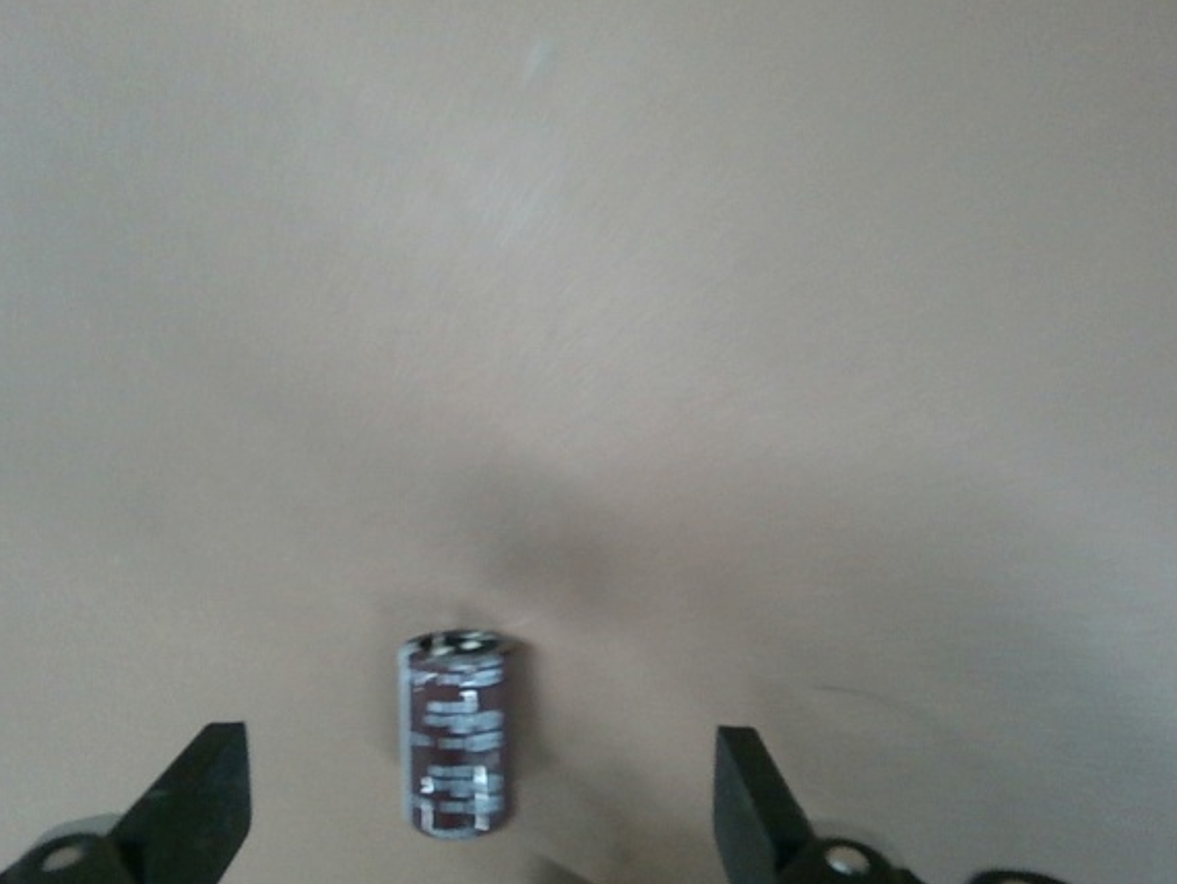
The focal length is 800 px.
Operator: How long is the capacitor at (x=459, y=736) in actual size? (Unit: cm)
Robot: 5.1 cm.
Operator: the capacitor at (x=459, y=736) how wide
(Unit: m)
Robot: 0.027 m.
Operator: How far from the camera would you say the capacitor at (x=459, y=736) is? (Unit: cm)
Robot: 20.0 cm.
